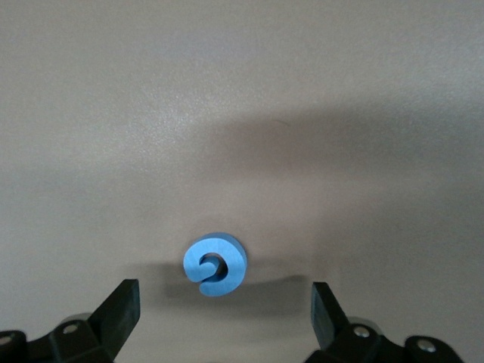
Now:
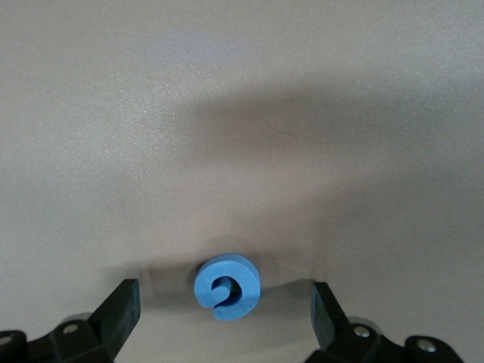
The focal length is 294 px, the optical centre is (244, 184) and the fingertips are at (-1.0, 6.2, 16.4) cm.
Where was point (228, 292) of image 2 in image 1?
[215, 269]
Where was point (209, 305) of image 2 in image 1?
[197, 279]
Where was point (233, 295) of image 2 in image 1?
[220, 273]
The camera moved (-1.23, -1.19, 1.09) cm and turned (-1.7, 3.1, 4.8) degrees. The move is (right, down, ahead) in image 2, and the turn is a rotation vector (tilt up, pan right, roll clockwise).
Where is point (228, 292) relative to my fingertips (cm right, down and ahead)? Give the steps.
Same point in image 1: (215, 269)
Lens distortion: small
Without the rotation = (215, 269) rotated by (1.7, -3.1, -4.8) degrees = (206, 263)
Shift in y = 263 - 292 = -29 px
Pixels from centre = 263 - 184 = 79 px
Depth = (focal length * move down - pixels from centre * move ahead) / shift = (294 * (-1.19) - 79 * 1.09) / (-29) = (-349.86 - 86.11) / (-29) = -435.97 / (-29) = 15.0 cm
Right of the camera = (x - centre x) * depth / focal length = (228 - 244) * 15.0 / 294 = -0.8 cm
Down from the camera = (y - centre y) * depth / focal length = (292 - 184) * 15.0 / 294 = 5.5 cm
From the fingertips = (right, down, depth) - fingertips = (-0.8, 5.5, 15.0) - (-1.0, 6.2, 16.4) = (0.2, -0.7, -1.4) cm
Between the fingers? yes
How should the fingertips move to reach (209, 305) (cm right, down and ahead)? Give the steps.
Same point in image 1: (197, 279)
Lens distortion: small
Without the rotation = (197, 279) rotated by (1.7, -3.1, -4.8) degrees = (189, 275)
Shift in y = 275 - 305 = -30 px
Pixels from centre = 275 - 184 = 91 px
Depth = (focal length * move down - pixels from centre * move ahead) / shift = (294 * (-1.19) - 91 * 1.09) / (-30) = (-349.86 - 99.19) / (-30) = -449.05 / (-30) = 15.0 cm
Right of the camera = (x - centre x) * depth / focal length = (209 - 244) * 15.0 / 294 = -1.8 cm
Down from the camera = (y - centre y) * depth / focal length = (305 - 184) * 15.0 / 294 = 6.2 cm
From the fingertips = (right, down, depth) - fingertips = (-1.8, 6.2, 15.0) - (-1.0, 6.2, 16.4) = (-0.8, 0.0, -1.4) cm
Between the fingers? yes
